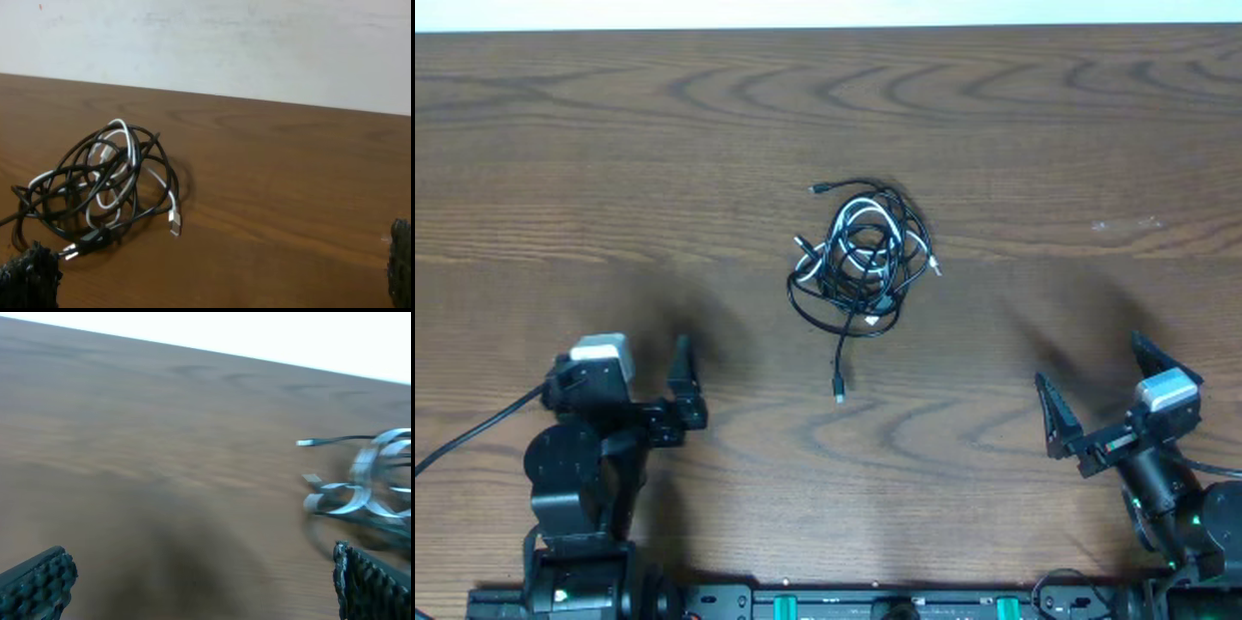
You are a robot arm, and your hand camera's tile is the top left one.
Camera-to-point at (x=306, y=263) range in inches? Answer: About 11.8 inches.
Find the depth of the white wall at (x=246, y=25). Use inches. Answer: About 22.6 inches.
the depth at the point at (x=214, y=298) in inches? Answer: About 10.9 inches.
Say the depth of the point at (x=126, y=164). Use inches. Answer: About 13.6 inches.
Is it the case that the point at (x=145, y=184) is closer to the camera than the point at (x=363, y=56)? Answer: Yes.
